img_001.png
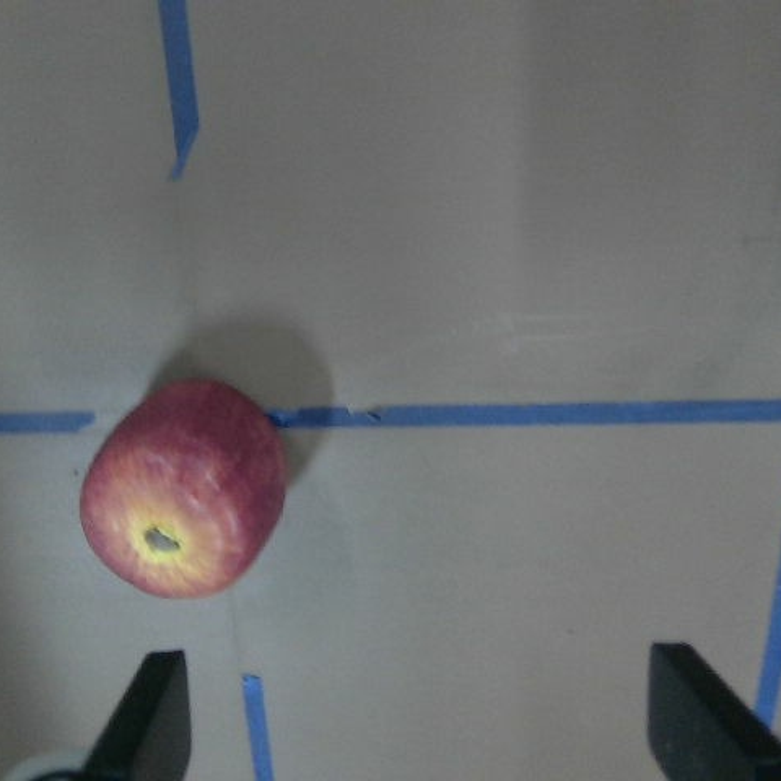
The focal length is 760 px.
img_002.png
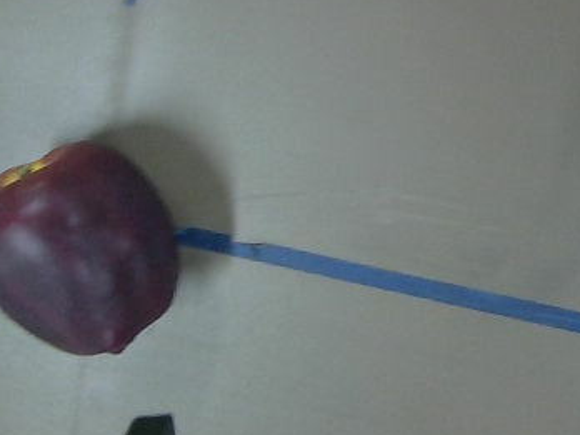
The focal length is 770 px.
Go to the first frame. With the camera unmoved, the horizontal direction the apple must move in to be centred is right.
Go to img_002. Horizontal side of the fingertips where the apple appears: left
